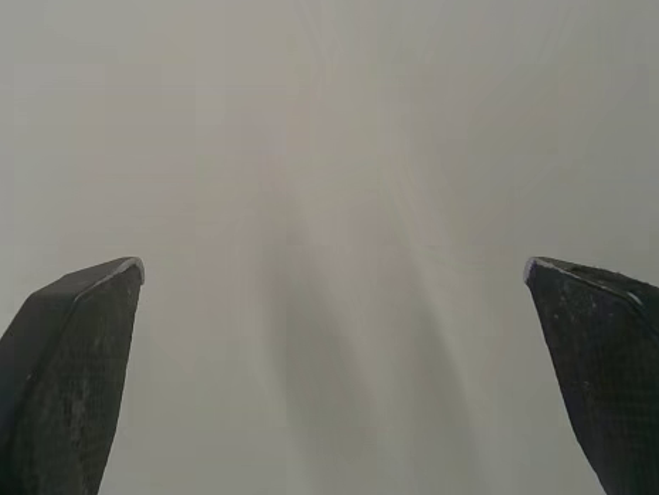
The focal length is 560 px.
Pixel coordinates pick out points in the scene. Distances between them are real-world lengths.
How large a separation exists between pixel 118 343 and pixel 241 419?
0.248 feet

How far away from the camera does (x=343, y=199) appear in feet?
0.53

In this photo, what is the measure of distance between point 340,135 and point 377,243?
34mm

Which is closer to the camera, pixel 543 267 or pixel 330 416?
pixel 543 267

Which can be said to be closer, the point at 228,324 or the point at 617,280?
the point at 617,280

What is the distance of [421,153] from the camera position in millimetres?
160

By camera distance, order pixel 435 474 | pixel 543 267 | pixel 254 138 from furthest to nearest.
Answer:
pixel 254 138 → pixel 435 474 → pixel 543 267

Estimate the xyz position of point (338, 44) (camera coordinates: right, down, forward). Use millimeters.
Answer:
(3, -63, 170)

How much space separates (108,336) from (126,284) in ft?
0.04

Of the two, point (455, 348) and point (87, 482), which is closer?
point (87, 482)

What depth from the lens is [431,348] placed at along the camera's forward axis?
0.15m

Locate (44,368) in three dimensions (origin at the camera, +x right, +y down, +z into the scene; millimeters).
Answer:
(-32, 13, 61)

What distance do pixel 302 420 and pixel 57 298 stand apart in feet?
0.31

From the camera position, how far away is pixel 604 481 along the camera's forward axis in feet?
0.27

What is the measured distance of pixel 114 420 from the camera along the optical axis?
0.08m

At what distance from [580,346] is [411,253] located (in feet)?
0.24

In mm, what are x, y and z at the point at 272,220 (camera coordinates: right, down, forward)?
(-16, -8, 164)

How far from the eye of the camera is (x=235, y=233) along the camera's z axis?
166 millimetres

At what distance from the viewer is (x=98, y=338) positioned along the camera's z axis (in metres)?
0.08

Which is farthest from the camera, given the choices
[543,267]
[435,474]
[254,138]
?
[254,138]

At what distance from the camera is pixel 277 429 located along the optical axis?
0.502ft

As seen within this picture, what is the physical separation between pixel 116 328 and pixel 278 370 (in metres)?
0.08

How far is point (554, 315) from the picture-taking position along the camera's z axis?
95 millimetres
